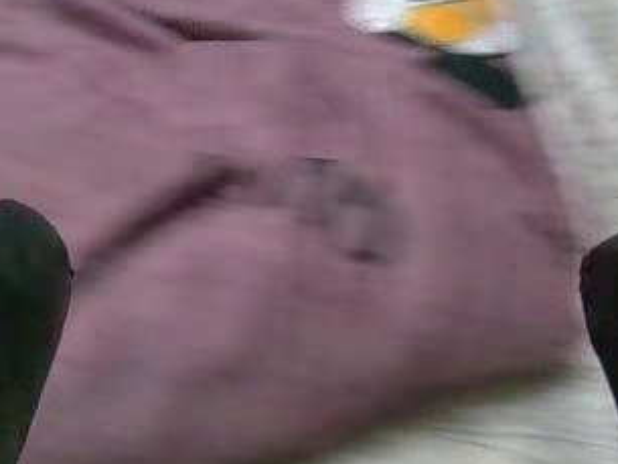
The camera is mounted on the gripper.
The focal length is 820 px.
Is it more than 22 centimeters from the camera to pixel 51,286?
no

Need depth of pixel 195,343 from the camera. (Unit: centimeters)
Maybe 22.9 centimeters.

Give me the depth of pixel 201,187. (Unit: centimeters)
I'd estimate 25.5 centimeters.

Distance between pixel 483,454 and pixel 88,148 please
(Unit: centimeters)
It comes to 16.1 centimeters.

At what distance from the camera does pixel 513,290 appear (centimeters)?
Close to 26.3 centimeters.

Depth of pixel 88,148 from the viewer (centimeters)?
26.4 centimeters.

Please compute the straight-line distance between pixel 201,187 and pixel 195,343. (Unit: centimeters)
It comes to 5.2 centimeters.

